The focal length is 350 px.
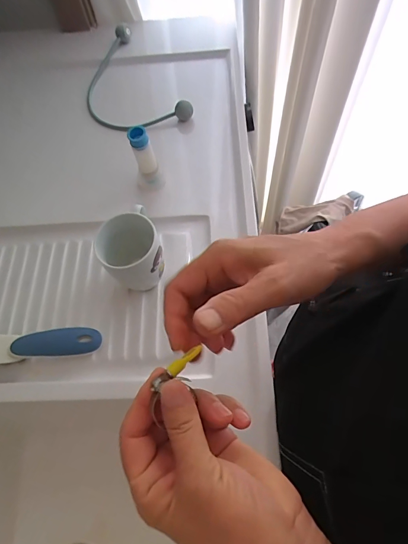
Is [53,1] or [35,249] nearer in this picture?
[35,249]

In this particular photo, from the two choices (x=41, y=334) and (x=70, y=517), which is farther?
(x=70, y=517)

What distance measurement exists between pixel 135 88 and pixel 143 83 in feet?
0.073

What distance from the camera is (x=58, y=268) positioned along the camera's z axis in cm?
55.2

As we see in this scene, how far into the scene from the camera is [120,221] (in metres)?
0.445

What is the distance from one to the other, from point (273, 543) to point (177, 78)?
83.2 centimetres

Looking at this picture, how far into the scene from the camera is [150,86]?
794mm

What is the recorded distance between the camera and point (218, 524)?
0.177m

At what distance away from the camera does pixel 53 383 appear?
1.501 ft

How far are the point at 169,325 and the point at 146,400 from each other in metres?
0.049

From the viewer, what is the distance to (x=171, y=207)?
1.113 metres

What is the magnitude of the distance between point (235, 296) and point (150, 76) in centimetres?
73.3

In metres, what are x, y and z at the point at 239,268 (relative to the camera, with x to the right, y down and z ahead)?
(0.024, -0.003, 0.229)

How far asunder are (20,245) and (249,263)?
46.8 cm

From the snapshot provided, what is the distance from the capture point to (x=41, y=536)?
1.750ft

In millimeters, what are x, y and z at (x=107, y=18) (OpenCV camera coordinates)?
(-213, -559, 769)

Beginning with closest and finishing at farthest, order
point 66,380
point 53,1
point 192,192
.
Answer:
point 66,380 < point 53,1 < point 192,192

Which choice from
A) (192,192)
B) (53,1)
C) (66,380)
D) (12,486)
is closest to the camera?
(66,380)

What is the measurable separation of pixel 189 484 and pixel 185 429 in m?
0.027

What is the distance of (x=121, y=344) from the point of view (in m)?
0.478

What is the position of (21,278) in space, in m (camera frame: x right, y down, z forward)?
(-0.285, 0.010, 0.546)

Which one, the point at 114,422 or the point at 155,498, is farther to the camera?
the point at 114,422

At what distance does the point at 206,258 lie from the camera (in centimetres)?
23.4
